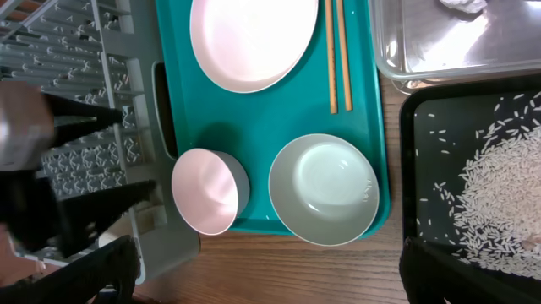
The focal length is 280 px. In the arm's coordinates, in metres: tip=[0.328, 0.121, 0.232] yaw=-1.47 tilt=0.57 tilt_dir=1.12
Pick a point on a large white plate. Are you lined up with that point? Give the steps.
Large white plate: at (250, 34)
Where the gripper would land: (365, 164)
Error right in the image ≈ -0.159 m
Error up in the image ≈ 0.149 m
Image right, in the arm's axes = (cos(yaw), sin(yaw)) = (cos(-1.47), sin(-1.47)) = (0.101, -0.995)
Image up, in the arm's axes = (-sin(yaw), cos(yaw)) = (0.995, 0.101)
Move = error right · image right + error up · image up = -0.159 · (0.101, -0.995) + 0.149 · (0.995, 0.101) = (0.132, 0.173) m
New position = tip + move = (0.328, 0.121) + (0.132, 0.173) = (0.460, 0.294) m
Distance to move = √(0.132² + 0.173²) = 0.218 m
Lined up (within 0.02 m)? 0.218 ≥ 0.02, so no
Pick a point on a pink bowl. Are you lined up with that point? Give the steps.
Pink bowl: at (209, 181)
Where the gripper would land: (365, 164)
Error right in the image ≈ -0.235 m
Error up in the image ≈ -0.058 m
Image right, in the arm's axes = (cos(yaw), sin(yaw)) = (cos(-1.47), sin(-1.47)) = (0.101, -0.995)
Image up, in the arm's axes = (-sin(yaw), cos(yaw)) = (0.995, 0.101)
Move = error right · image right + error up · image up = -0.235 · (0.101, -0.995) + (-0.058) · (0.995, 0.101) = (-0.081, 0.228) m
New position = tip + move = (0.328, 0.121) + (-0.081, 0.228) = (0.247, 0.349) m
Distance to move = √((-0.081)² + 0.228²) = 0.242 m
Lined up (within 0.02 m)? 0.242 ≥ 0.02, so no
